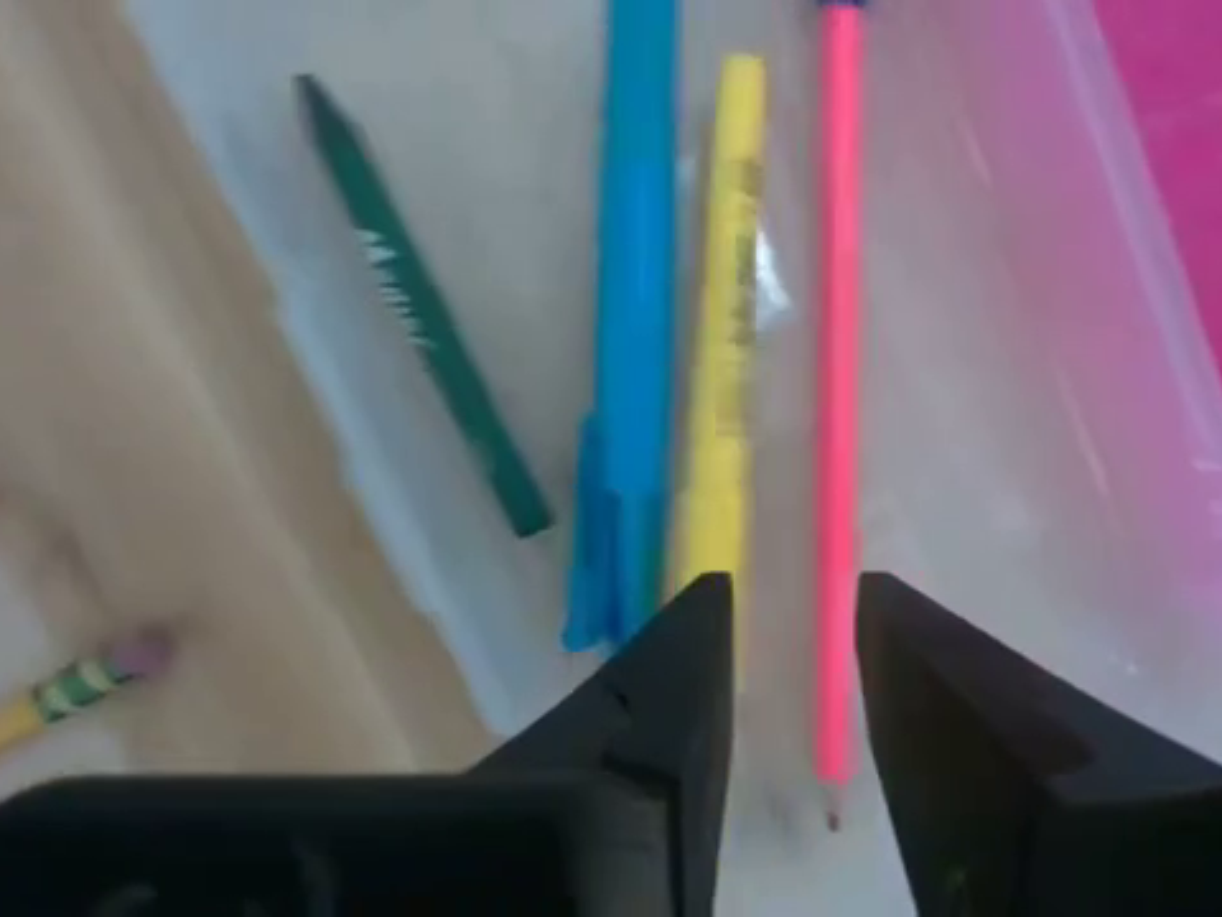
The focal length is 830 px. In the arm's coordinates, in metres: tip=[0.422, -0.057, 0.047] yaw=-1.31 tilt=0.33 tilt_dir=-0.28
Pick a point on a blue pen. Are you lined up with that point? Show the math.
Blue pen: at (609, 576)
Going straight down, the gripper lands at: (731, 545)
Gap right in the image ~ -0.023 m
Gap up in the image ~ -0.005 m
Image right, in the arm's axes = (cos(yaw), sin(yaw)) = (cos(-1.31), sin(-1.31)) = (0.258, -0.966)
Image up, in the arm's axes = (-sin(yaw), cos(yaw)) = (0.966, 0.258)
Move = gap right * image right + gap up * image up = -0.023 * (0.258, -0.966) + (-0.005) * (0.966, 0.258) = (-0.011, 0.021) m
Target = tip + move = (0.422, -0.057) + (-0.011, 0.021) = (0.411, -0.036) m
Distance to move = sqrt((-0.011)**2 + 0.021**2) = 0.024 m
Lined up (within 0.02 m)? 0.024 >= 0.02, so no
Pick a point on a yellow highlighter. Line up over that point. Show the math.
Yellow highlighter: at (711, 500)
Going straight down, the gripper lands at: (731, 545)
Gap right in the image ~ -0.004 m
Gap up in the image ~ 0.008 m
Image right, in the arm's axes = (cos(yaw), sin(yaw)) = (cos(-1.31), sin(-1.31)) = (0.258, -0.966)
Image up, in the arm's axes = (-sin(yaw), cos(yaw)) = (0.966, 0.258)
Move = gap right * image right + gap up * image up = -0.004 * (0.258, -0.966) + 0.008 * (0.966, 0.258) = (0.007, 0.006) m
Target = tip + move = (0.422, -0.057) + (0.007, 0.006) = (0.429, -0.051) m
Distance to move = sqrt(0.007**2 + 0.006**2) = 0.009 m
Already lined up (within 0.02 m)? 0.009 < 0.02, so yes
